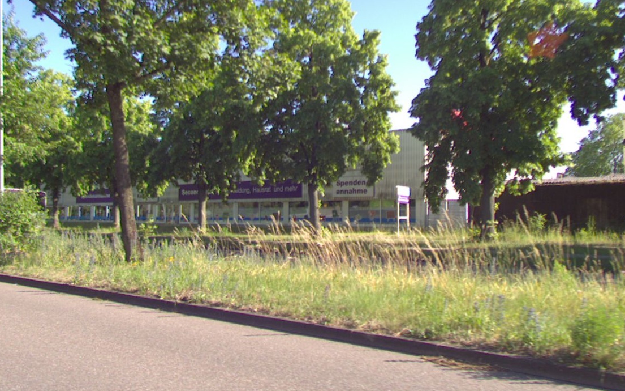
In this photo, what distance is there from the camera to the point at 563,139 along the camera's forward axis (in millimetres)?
28733

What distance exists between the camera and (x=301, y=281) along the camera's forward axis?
9.19 m

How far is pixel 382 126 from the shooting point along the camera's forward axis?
32903 millimetres

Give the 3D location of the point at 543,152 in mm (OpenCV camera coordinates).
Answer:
(9546, -1731, 24370)

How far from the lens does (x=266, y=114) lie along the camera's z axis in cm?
3120

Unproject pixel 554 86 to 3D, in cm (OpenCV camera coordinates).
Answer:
(966, -424, 2357)

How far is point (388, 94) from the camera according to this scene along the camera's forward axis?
3198 centimetres

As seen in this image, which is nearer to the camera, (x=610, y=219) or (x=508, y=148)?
(x=508, y=148)

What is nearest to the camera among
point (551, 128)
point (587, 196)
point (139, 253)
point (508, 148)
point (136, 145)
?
point (139, 253)

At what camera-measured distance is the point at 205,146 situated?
37.8 metres

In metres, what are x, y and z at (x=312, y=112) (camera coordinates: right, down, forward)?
(-0.05, -4.26, 30.00)

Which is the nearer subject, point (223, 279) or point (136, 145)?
point (223, 279)

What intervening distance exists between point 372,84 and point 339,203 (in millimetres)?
13203

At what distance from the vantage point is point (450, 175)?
25.3 m

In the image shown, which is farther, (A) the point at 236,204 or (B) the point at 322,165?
(A) the point at 236,204

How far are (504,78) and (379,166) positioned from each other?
7542 mm

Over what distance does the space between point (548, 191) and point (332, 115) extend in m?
13.9

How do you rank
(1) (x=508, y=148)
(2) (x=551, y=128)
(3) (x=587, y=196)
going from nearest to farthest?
(1) (x=508, y=148), (2) (x=551, y=128), (3) (x=587, y=196)

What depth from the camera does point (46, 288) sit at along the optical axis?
10.1 meters

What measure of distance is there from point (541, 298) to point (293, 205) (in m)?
39.5

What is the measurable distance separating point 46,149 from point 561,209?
1087 inches

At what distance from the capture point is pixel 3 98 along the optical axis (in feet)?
57.9

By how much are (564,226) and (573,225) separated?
473 mm
